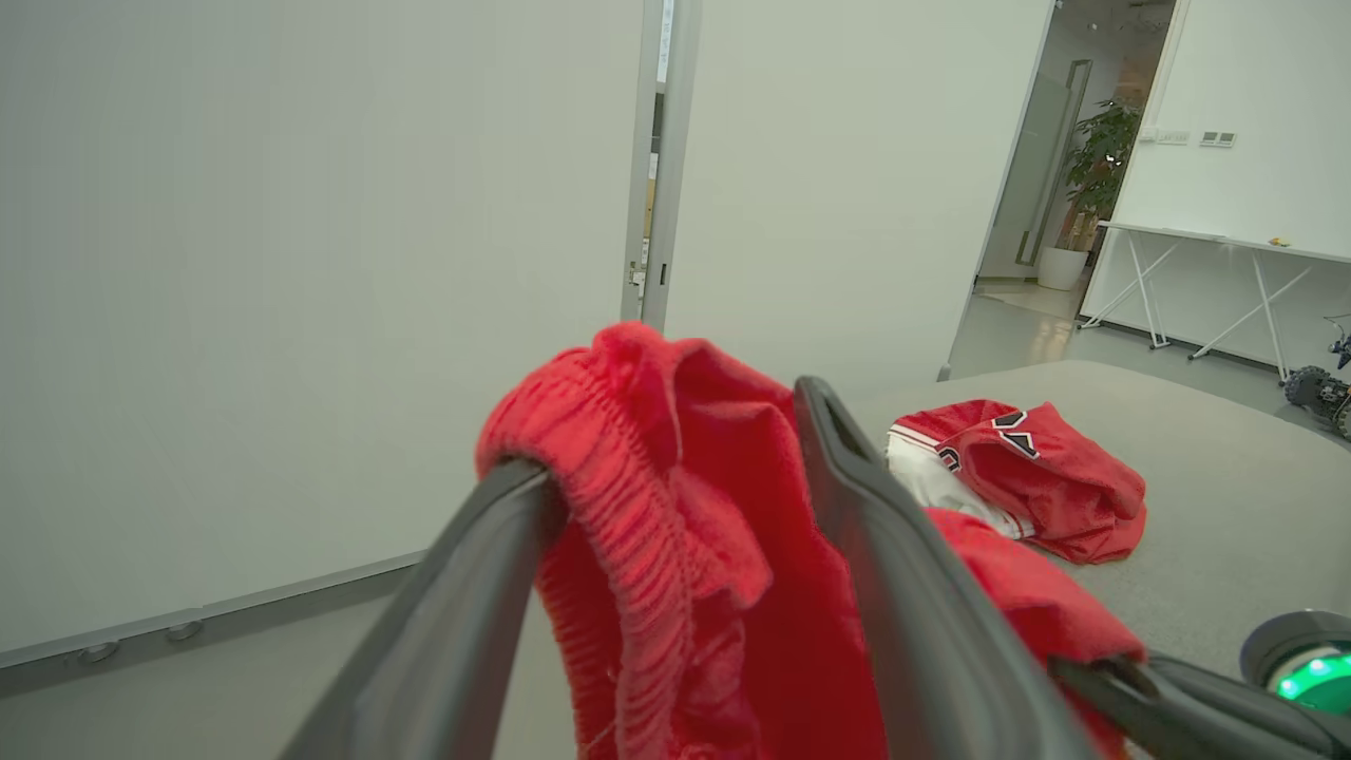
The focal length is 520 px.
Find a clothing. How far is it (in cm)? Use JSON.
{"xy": [1034, 468], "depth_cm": 42.6}
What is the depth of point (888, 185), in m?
1.032
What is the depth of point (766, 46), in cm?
77.6
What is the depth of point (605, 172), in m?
0.706
